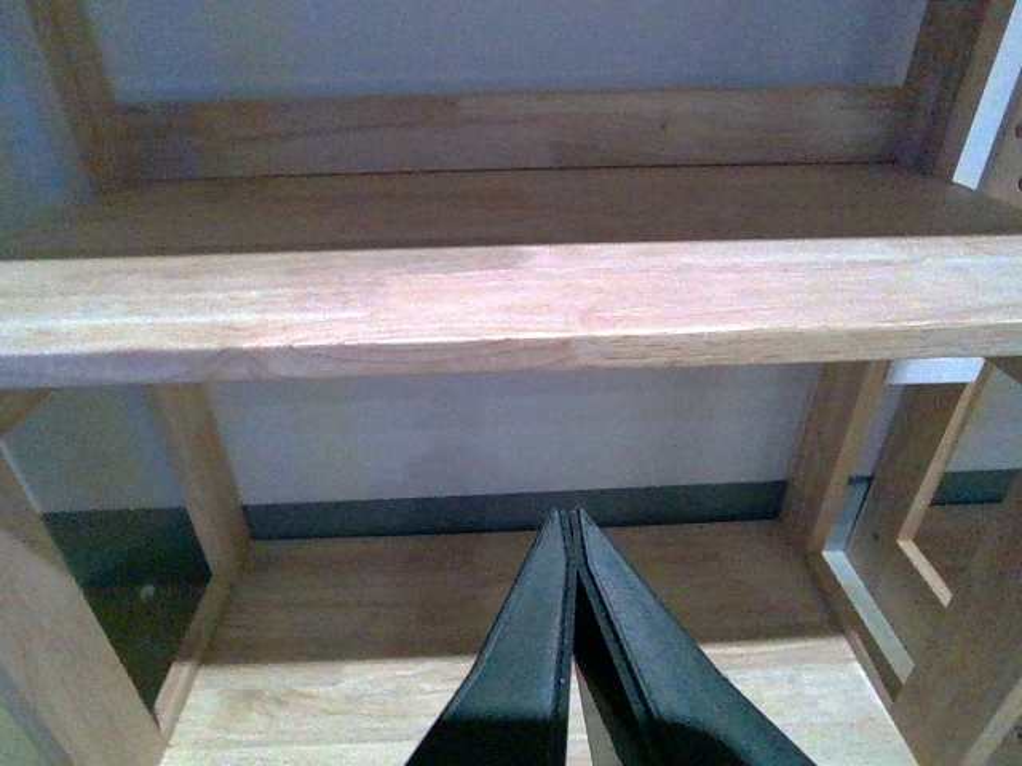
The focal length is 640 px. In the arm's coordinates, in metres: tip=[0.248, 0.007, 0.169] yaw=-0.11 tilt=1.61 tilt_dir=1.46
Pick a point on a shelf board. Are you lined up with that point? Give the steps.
Shelf board: at (511, 305)
Going straight down, the gripper lands at: (559, 747)
Error right in the picture: about -0.010 m
Error up in the picture: about 0.202 m
Picture right, in the arm's axes = (cos(yaw), sin(yaw)) = (cos(-0.11), sin(-0.11)) = (0.994, -0.110)
Picture up, in the arm's axes = (-sin(yaw), cos(yaw)) = (0.110, 0.994)
Move = error right * picture right + error up * picture up = -0.010 * (0.994, -0.110) + 0.202 * (0.110, 0.994) = (0.012, 0.202) m
New position = tip + move = (0.248, 0.007) + (0.012, 0.202) = (0.260, 0.209) m
Length of the move = sqrt(0.012^2 + 0.202^2) = 0.202 m
Lined up (within 0.02 m)? 0.202 >= 0.02, so no
